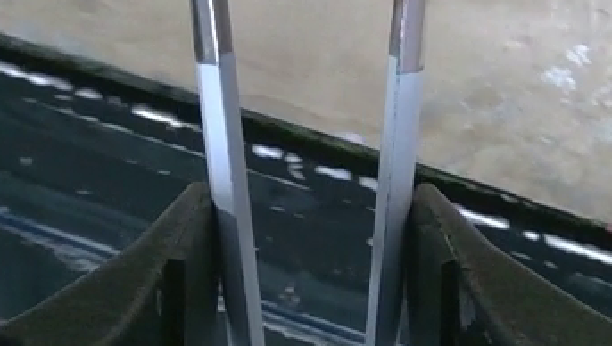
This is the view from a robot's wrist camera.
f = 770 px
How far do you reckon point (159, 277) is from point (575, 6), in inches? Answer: ~5.3 inches.
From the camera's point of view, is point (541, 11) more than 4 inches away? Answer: Yes.
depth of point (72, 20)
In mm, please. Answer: ~224 millimetres.
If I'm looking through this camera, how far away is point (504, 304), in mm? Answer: ~89 millimetres.
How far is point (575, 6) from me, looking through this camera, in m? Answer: ~0.187 metres.
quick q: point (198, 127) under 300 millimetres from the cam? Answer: Yes.
